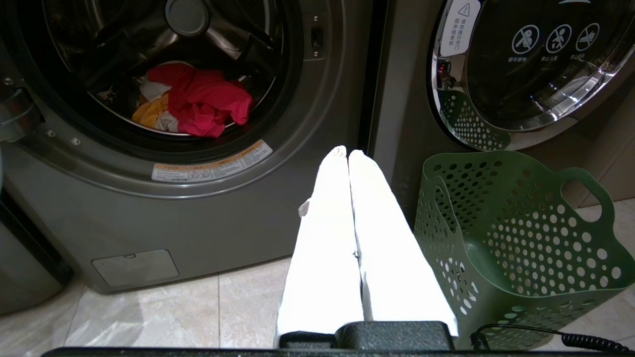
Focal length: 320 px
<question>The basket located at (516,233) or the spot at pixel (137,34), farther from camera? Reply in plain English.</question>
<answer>In this photo, of the basket located at (516,233) and the spot at pixel (137,34), the more distant one is the spot at pixel (137,34).</answer>
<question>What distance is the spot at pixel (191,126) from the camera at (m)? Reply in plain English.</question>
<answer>Relative to the camera, the spot at pixel (191,126) sits at a depth of 0.694 meters.</answer>
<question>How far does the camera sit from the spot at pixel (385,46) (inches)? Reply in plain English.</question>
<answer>The spot at pixel (385,46) appears at a camera distance of 23.4 inches.</answer>
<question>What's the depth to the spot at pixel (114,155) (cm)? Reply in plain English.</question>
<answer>The spot at pixel (114,155) has a depth from the camera of 59.0 centimeters.</answer>
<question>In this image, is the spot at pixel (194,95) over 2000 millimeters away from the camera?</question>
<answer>No.</answer>
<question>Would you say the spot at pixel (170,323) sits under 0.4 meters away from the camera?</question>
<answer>No.</answer>
